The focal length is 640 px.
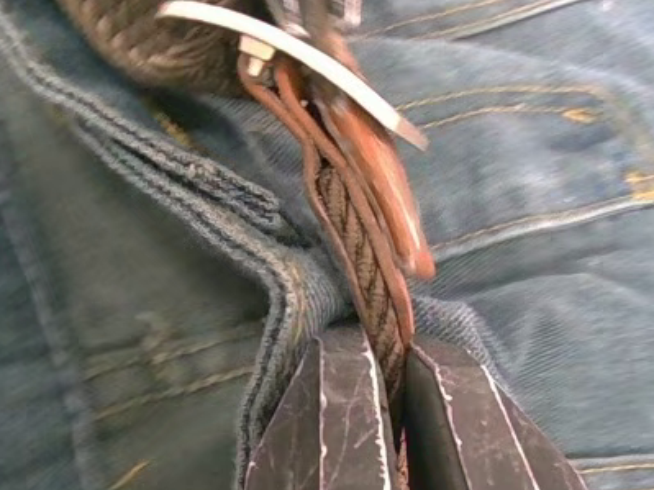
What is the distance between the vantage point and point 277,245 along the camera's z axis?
102mm

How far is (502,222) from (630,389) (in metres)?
0.05

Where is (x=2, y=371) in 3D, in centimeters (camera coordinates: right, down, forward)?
(-6.0, 2.3, 12.0)

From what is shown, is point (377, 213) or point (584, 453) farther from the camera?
point (584, 453)

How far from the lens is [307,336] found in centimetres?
9.3

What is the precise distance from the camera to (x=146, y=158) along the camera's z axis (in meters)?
0.11

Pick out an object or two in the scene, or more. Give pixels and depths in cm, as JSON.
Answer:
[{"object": "dark-brown braided belt", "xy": [358, 266], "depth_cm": 9.3}]

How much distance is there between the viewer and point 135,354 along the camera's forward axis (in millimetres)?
127

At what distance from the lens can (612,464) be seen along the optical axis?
0.500ft

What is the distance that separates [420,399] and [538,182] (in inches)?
4.53

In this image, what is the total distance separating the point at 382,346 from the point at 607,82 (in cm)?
15.4

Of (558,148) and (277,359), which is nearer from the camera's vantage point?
(277,359)

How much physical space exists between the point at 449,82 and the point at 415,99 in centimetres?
1.4

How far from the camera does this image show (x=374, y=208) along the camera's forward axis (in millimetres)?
96

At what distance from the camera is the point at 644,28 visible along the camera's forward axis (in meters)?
0.23

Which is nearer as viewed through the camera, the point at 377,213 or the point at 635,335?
the point at 377,213

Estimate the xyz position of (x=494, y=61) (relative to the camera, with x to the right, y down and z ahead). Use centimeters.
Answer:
(4.9, -5.3, 19.1)

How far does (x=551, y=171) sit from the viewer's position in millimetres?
181
